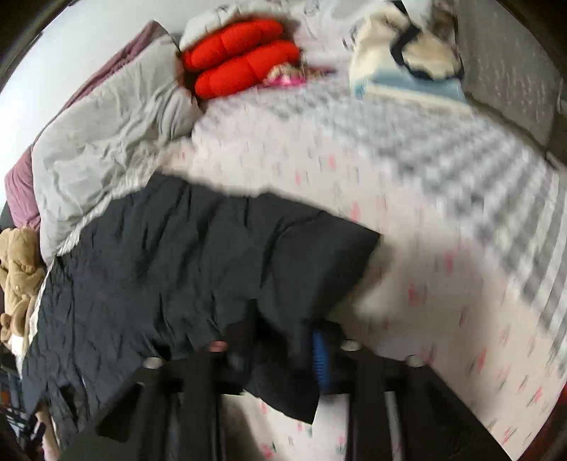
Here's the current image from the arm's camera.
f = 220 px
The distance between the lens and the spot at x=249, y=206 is 19cm.
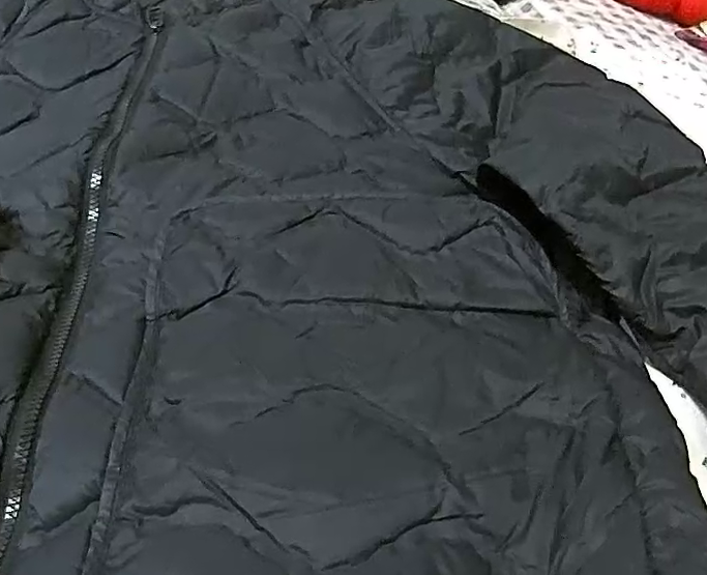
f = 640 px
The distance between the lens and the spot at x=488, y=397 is 30cm.
